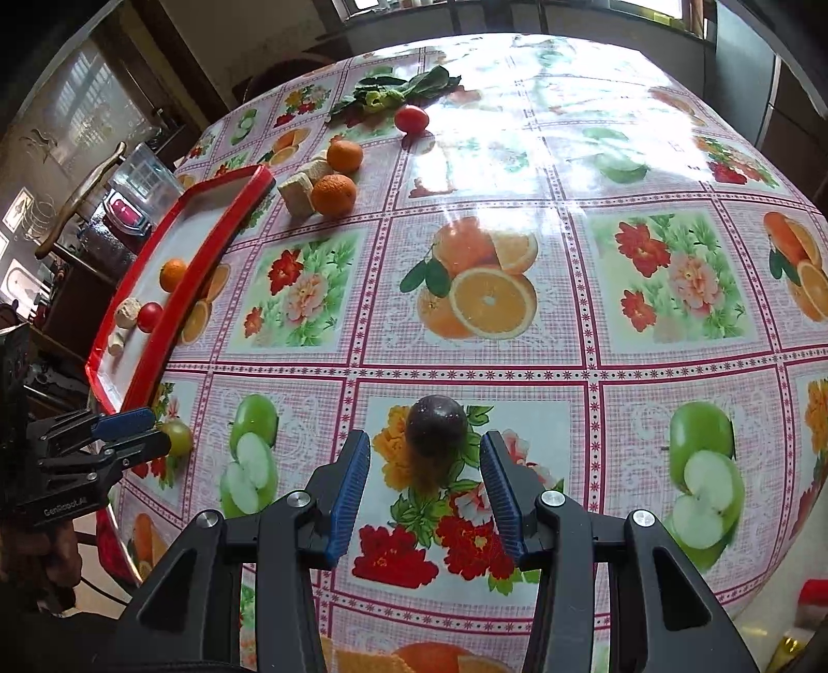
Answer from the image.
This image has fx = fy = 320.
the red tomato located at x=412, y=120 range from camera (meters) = 0.245
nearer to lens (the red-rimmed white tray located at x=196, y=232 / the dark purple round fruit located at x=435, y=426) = dark purple round fruit
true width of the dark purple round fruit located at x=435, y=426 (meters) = 0.026
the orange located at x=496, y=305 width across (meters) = 0.049
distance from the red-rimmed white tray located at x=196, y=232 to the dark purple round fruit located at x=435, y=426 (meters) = 0.383
